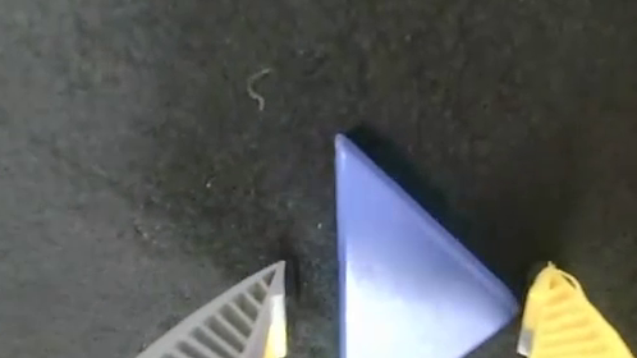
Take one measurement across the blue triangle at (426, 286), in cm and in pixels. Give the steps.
Physical size: about 3.1 cm
Endpoints: (340, 289), (506, 285)
Size in pixels = sqrt((506 - 340)^2 + (289 - 285)^2) = 166 px
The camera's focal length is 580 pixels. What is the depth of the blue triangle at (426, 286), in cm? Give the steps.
Depth = focal length * physical size / size in pixels = 580 * 3.1 / 166 = 10.8 cm
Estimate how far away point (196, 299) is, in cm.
10.5
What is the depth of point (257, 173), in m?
0.10
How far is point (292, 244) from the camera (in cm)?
10.1
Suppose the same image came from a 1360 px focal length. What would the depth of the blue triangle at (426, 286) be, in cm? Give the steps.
Depth = focal length * physical size / size in pixels = 1360 * 3.1 / 166 = 25.4 cm
